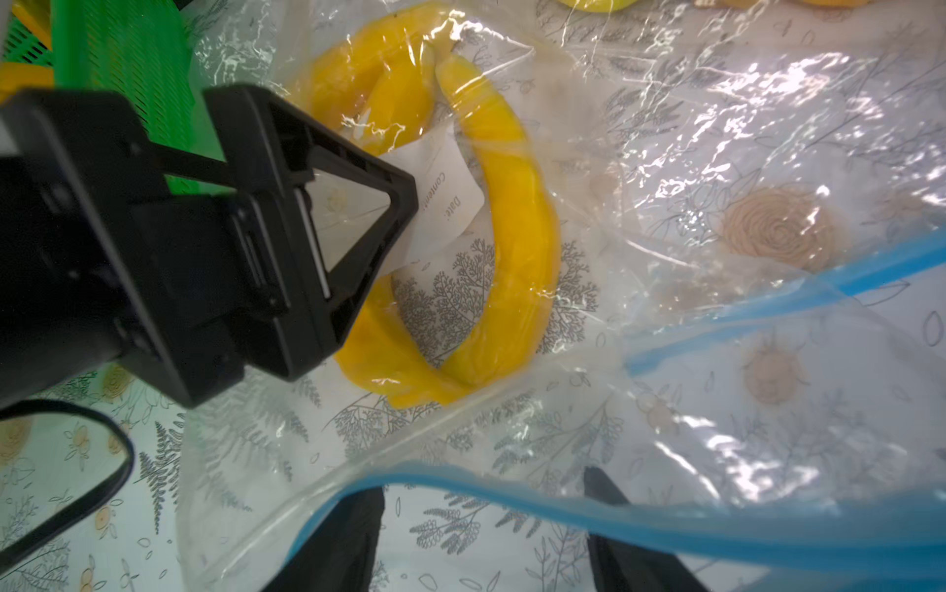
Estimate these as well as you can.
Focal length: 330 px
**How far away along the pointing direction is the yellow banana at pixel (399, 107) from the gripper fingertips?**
~14.5 centimetres

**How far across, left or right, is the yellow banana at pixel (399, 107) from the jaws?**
left 4.5 centimetres

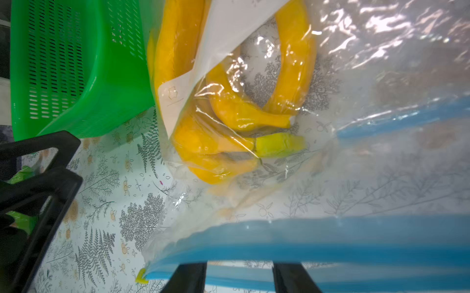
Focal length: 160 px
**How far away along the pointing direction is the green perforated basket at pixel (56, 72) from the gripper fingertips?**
~27.1 centimetres

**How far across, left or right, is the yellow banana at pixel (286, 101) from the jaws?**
right 4.5 centimetres

